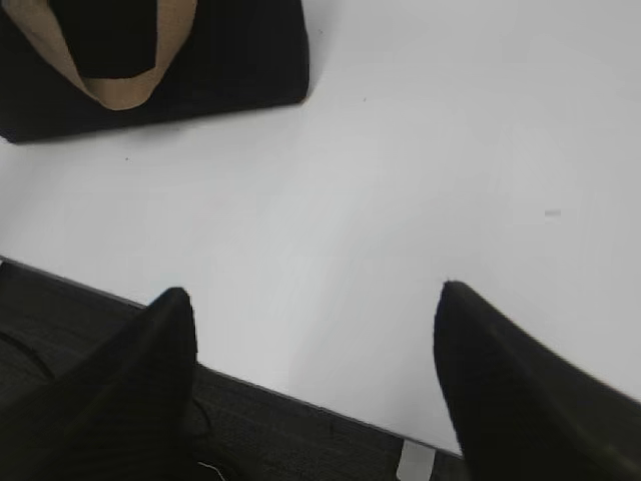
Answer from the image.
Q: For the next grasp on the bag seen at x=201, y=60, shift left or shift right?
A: left
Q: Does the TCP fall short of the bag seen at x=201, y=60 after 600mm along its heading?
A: no
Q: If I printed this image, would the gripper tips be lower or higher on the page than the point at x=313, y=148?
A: lower
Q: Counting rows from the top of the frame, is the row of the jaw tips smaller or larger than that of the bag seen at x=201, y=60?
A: larger
